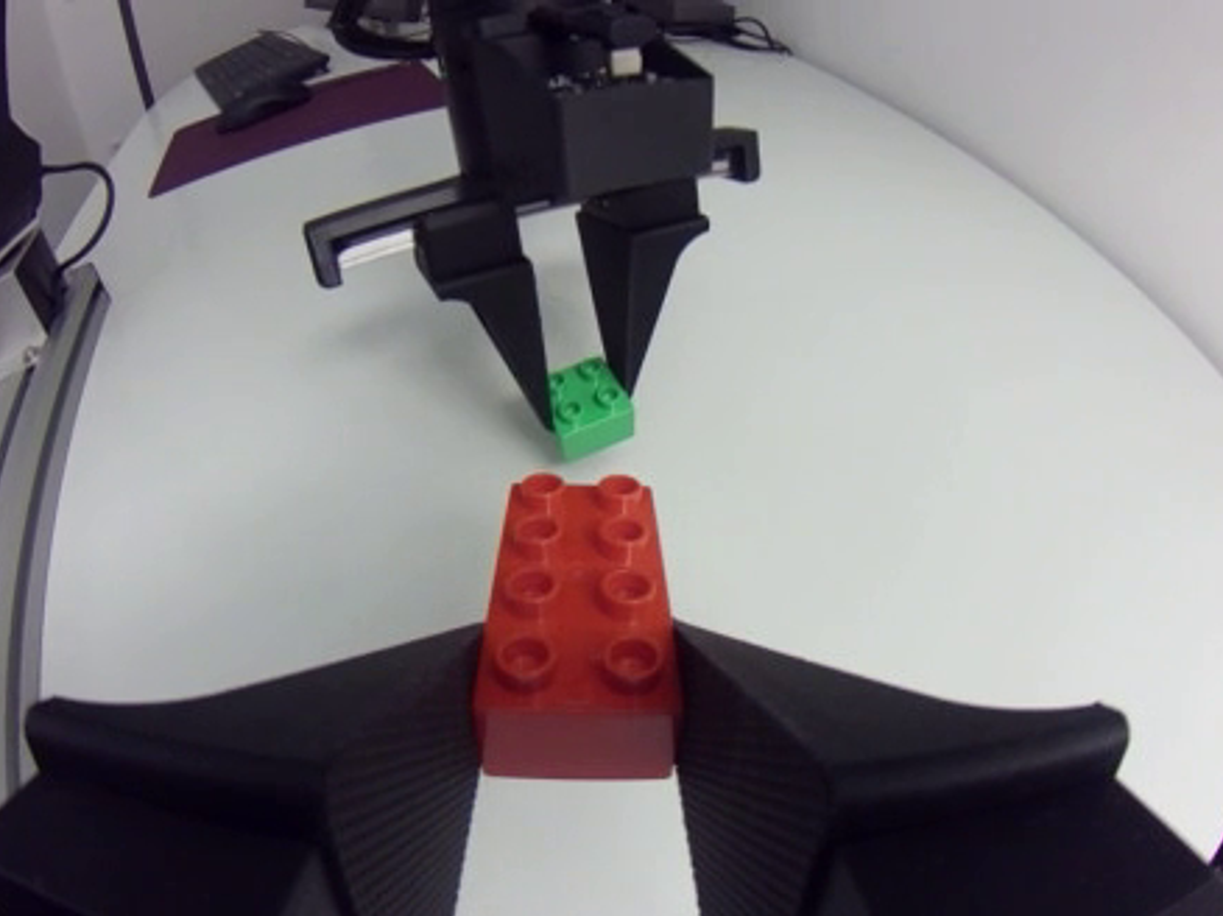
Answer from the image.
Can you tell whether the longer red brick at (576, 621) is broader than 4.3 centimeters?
no
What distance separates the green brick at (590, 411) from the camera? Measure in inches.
The green brick at (590, 411) appears at a camera distance of 9.6 inches.
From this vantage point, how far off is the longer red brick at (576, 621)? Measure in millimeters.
Looking through the camera, the longer red brick at (576, 621) is about 109 millimeters away.
